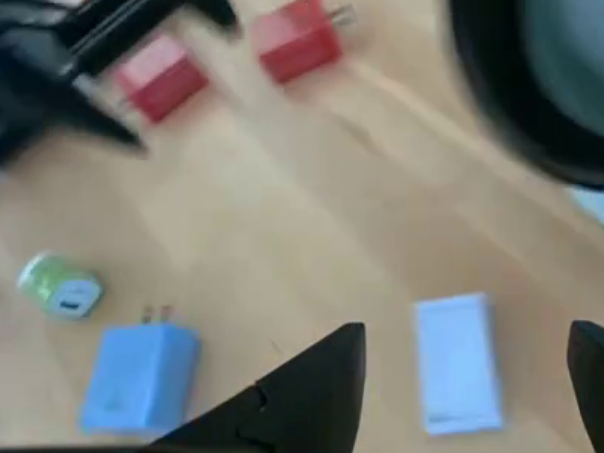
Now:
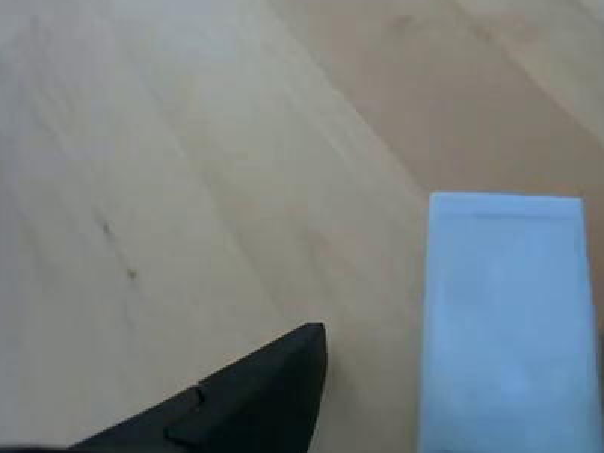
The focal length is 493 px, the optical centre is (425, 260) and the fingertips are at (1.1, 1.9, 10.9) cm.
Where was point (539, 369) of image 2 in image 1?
[467, 375]
